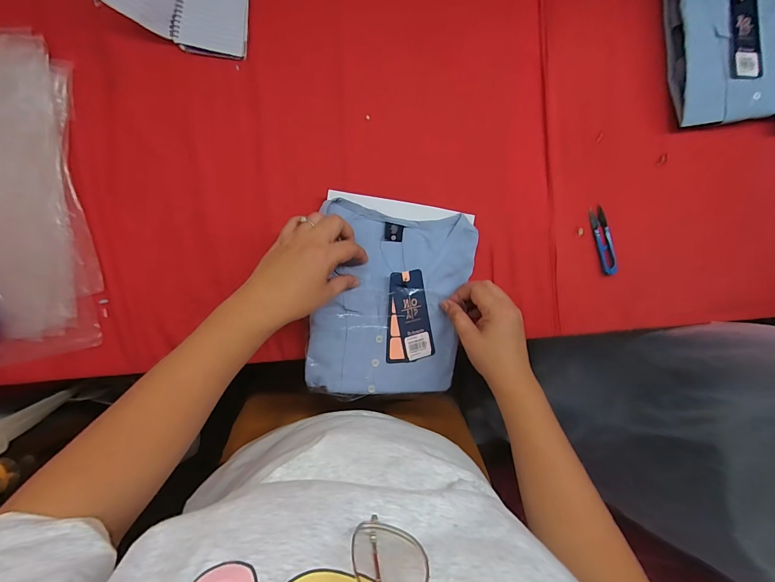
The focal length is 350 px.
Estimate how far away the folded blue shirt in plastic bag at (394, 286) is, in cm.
47.4
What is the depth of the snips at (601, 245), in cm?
52.4
